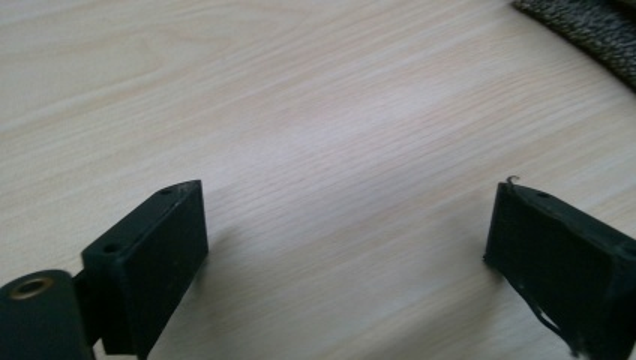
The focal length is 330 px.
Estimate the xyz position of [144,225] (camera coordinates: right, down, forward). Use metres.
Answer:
(-0.035, 0.009, 0.066)

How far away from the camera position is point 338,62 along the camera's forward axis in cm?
13.9

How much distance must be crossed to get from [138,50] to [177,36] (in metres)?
0.018

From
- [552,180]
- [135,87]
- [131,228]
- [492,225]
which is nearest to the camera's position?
[131,228]

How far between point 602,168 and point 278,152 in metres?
0.114

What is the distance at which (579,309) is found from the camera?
0.063m

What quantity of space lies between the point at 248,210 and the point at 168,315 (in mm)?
44

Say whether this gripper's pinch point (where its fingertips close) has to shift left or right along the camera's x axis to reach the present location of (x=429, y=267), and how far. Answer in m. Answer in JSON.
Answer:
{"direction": "right", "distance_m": 0.025}

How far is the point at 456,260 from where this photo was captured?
100 mm

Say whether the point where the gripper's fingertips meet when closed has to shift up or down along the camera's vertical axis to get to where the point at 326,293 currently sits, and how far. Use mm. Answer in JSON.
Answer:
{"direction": "down", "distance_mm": 26}

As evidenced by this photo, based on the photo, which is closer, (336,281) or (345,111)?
(336,281)

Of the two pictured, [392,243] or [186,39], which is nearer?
[392,243]

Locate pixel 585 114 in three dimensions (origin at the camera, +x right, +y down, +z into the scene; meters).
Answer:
(0.101, -0.025, 0.122)

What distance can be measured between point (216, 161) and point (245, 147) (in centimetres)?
1.1

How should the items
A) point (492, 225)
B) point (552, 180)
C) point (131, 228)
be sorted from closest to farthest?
point (131, 228), point (492, 225), point (552, 180)

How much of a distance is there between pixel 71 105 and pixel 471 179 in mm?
158

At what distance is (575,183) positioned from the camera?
0.360 ft

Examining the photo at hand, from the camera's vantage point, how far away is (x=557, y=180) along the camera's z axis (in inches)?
4.35

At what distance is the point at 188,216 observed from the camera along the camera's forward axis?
3.14 inches

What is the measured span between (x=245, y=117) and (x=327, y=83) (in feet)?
0.120

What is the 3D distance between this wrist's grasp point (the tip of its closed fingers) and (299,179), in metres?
0.018

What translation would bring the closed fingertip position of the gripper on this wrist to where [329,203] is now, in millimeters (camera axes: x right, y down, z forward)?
(-6, 0, -4)

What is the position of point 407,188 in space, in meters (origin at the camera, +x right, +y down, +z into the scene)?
(0.030, 0.003, 0.111)

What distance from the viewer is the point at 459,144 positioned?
4.66 inches

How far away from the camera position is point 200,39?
14.7 centimetres

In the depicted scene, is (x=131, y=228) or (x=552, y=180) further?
(x=552, y=180)

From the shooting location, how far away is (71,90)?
0.136 metres
